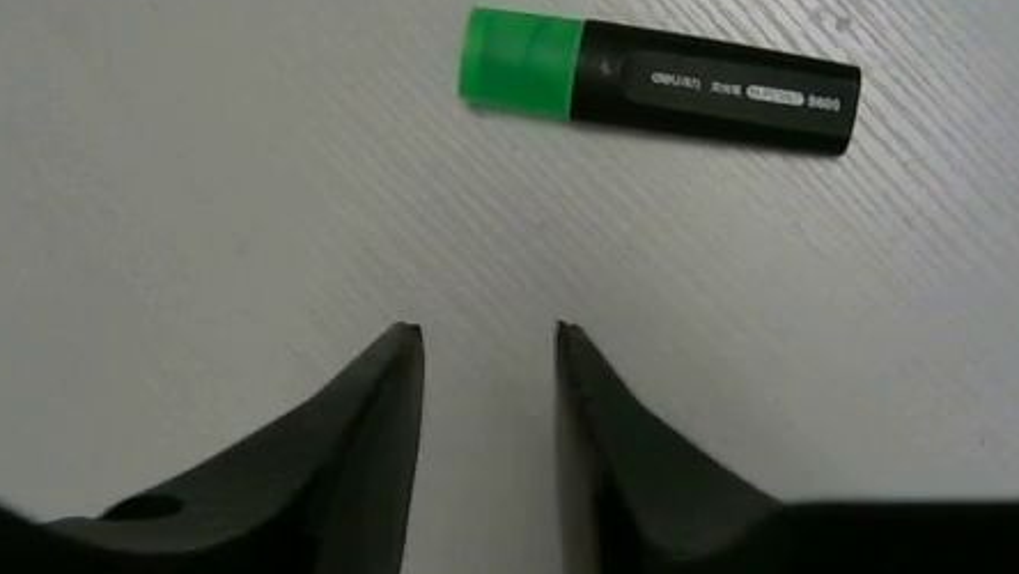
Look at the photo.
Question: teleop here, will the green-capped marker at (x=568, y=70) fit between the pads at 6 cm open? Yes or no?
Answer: Yes

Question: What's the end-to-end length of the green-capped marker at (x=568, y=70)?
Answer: 10.3 cm

